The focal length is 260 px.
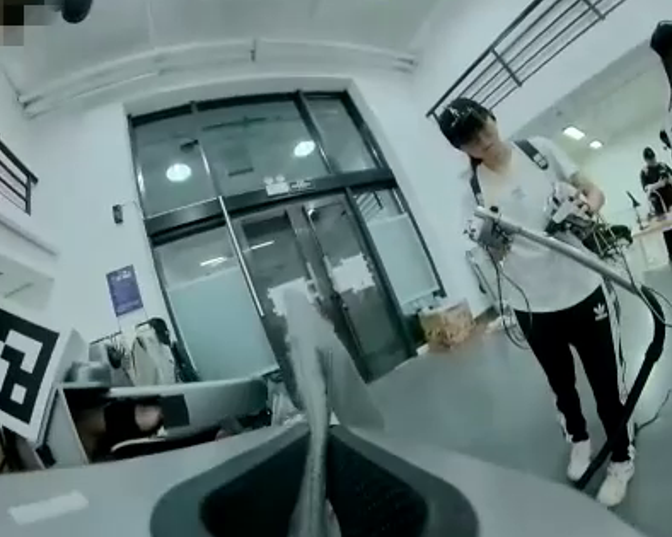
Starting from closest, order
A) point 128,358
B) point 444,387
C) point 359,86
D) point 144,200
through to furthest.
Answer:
point 128,358 < point 444,387 < point 144,200 < point 359,86

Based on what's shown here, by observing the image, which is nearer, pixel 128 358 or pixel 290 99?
pixel 128 358

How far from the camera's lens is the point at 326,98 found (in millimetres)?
4228

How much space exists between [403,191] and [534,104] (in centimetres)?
231.4

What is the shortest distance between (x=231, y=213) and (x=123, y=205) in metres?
1.22

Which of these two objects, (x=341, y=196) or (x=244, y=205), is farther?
(x=341, y=196)

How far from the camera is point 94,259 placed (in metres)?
1.97

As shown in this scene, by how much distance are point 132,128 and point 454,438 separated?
487.3 centimetres

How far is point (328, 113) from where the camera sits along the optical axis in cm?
414.2

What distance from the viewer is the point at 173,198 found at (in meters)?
2.80

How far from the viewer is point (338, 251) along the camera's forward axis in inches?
132.43

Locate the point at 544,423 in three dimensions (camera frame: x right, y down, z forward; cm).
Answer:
(122.3, 86.1, 108.9)

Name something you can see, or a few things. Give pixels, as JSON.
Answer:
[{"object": "person", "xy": [556, 263]}]

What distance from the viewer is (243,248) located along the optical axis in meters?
2.92

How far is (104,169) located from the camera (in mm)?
2229

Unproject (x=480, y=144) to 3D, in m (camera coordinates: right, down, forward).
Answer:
(0.489, -0.433, 0.784)

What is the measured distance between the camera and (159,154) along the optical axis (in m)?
2.87

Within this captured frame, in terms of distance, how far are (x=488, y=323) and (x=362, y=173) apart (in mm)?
2874
